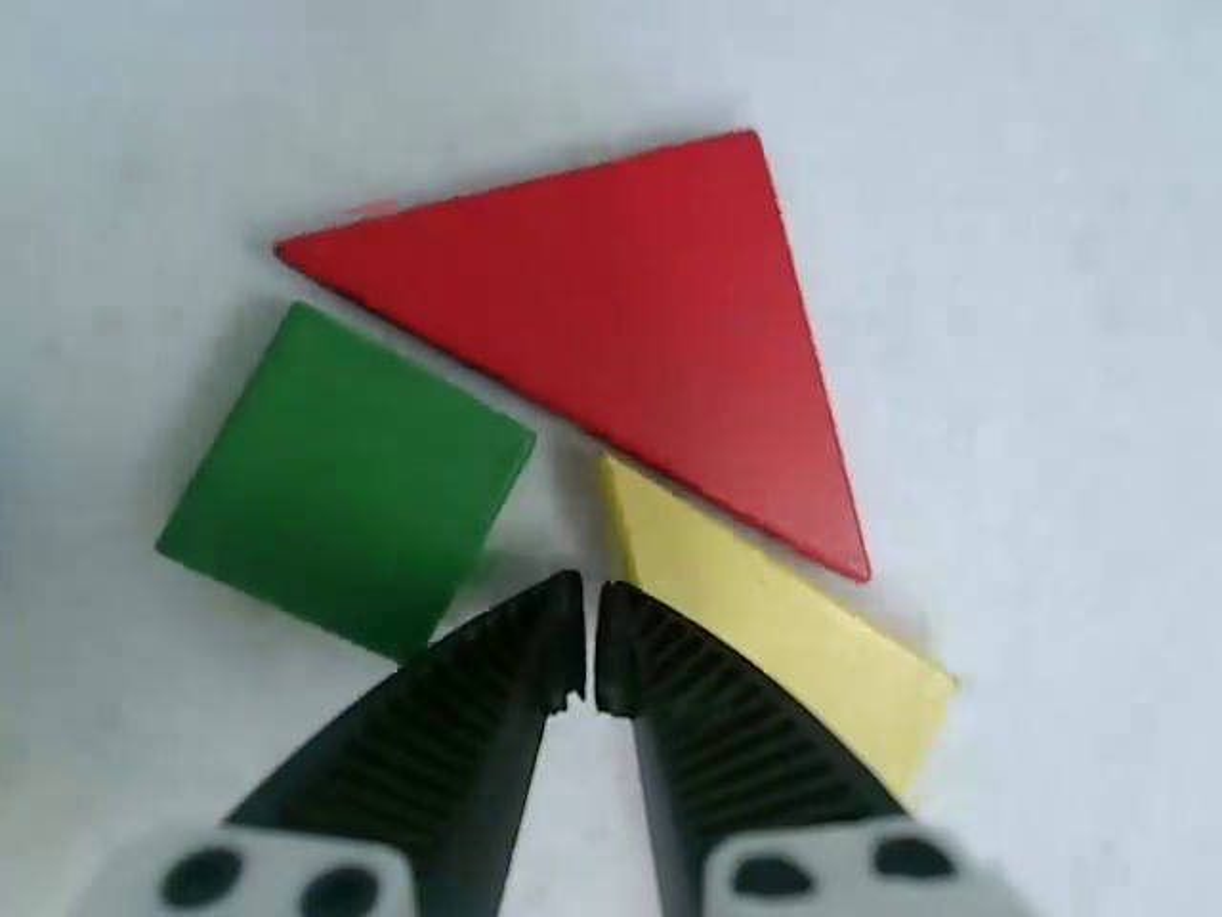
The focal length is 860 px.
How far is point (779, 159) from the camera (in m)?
0.129
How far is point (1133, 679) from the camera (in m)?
0.155
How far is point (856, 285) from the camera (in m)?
0.134
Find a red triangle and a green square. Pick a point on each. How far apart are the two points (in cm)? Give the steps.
Red triangle: pixel (611, 316), depth ≈ 11.7 cm
Green square: pixel (346, 469), depth ≈ 10.8 cm
Offset across the image ≈ 3.9 cm
Depth offset = 11.7 − 10.8 = 0.9 cm
Distance = √(offset across the image² + depth offset²) = √(3.9² + 0.9²) = 4.0 cm
